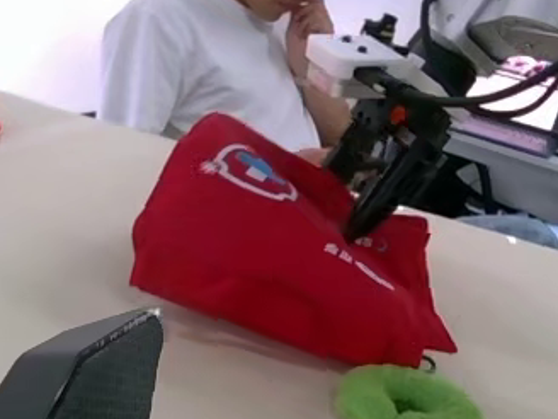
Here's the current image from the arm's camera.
[request] Quick one: pixel (211, 74) or the red pouch at (278, 252), which is farther out from the camera?
A) the red pouch at (278, 252)
B) pixel (211, 74)
[reply] B) pixel (211, 74)
[request] What depth does the camera see pixel (104, 62) at?
A) 219 mm
B) 468 mm
C) 1000 mm
D) 103 mm
[reply] C) 1000 mm
[request] What's the camera depth reading for pixel (346, 312)?
A) 113 mm
B) 359 mm
C) 63 mm
D) 202 mm
[reply] B) 359 mm
